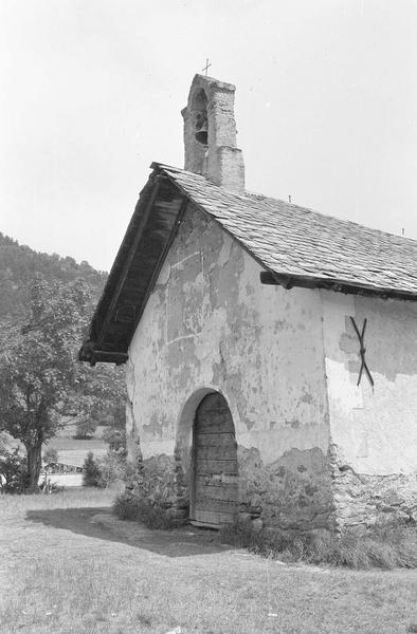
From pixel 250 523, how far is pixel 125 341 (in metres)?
5.43

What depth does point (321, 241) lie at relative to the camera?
891cm

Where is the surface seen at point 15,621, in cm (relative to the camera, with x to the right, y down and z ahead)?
(-143, 226, 456)

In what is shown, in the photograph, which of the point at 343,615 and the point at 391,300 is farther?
the point at 391,300

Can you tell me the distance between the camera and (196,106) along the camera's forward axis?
11898mm

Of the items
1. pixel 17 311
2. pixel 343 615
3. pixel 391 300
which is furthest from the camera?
pixel 17 311

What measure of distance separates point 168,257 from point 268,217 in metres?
2.34

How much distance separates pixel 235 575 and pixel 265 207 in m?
6.30

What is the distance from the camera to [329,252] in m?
8.29

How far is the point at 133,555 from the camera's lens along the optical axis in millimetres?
7090

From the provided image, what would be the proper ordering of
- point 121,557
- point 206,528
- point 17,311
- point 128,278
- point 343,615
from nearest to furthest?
point 343,615
point 121,557
point 206,528
point 128,278
point 17,311

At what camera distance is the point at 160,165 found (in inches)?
388

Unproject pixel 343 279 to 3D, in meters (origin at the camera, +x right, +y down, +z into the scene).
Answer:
(1.53, -0.43, 7.01)

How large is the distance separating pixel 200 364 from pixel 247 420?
1.56 metres

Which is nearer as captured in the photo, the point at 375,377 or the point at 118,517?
the point at 375,377

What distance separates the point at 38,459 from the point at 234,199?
51.1 feet

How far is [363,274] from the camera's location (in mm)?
7641

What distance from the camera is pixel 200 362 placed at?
9695mm

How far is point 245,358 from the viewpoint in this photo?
8672 mm

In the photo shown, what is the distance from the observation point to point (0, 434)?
29484 mm

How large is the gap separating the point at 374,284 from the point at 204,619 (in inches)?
168

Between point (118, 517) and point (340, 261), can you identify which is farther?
point (118, 517)

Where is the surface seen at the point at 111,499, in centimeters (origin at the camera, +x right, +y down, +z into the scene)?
(-250, 471, 1594)
